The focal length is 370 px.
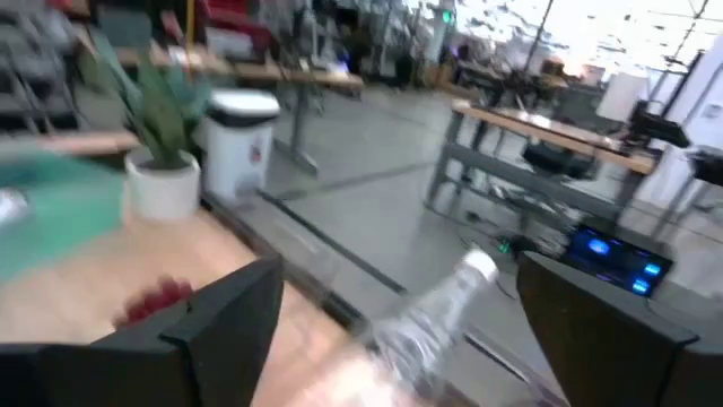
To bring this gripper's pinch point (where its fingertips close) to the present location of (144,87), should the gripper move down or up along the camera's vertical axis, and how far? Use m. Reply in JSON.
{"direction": "up", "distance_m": 0.161}

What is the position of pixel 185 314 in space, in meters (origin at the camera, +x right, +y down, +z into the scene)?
(-0.033, 0.020, 0.067)

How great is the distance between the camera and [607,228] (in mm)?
2024

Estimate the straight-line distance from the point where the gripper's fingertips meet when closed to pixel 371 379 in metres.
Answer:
0.305

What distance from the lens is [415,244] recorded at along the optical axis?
224.4 centimetres

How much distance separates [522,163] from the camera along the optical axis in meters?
2.713

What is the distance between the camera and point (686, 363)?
2.19 inches

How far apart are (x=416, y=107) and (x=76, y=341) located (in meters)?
5.227

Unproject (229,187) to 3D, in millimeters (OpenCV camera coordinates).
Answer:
(-814, -108, 2233)

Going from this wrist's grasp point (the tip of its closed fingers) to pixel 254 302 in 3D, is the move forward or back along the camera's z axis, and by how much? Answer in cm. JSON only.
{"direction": "back", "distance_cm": 2.5}

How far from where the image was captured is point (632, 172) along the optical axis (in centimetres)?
209.6

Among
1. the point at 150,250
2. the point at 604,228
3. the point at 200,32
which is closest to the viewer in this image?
the point at 150,250

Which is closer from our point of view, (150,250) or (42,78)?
(150,250)

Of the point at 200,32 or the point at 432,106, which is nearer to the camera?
the point at 200,32

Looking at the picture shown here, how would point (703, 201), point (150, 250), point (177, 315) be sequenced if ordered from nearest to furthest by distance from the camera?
1. point (177, 315)
2. point (150, 250)
3. point (703, 201)

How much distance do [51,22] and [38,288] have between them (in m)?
1.867

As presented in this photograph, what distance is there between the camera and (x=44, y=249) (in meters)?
0.409

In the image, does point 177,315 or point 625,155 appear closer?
point 177,315

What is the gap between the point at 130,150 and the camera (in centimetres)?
66.2

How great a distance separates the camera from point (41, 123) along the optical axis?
1.762 m

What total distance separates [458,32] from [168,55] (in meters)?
3.841

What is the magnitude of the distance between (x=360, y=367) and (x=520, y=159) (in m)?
2.741

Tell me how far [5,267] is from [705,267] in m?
3.708

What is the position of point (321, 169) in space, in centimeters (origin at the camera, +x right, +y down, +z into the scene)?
(-34.1, -29.3, 300.5)

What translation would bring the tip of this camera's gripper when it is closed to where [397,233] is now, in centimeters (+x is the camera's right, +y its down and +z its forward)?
(20.6, 16.4, 222.1)

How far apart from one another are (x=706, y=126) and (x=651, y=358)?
15.046ft

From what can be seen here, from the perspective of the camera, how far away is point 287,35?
2927mm
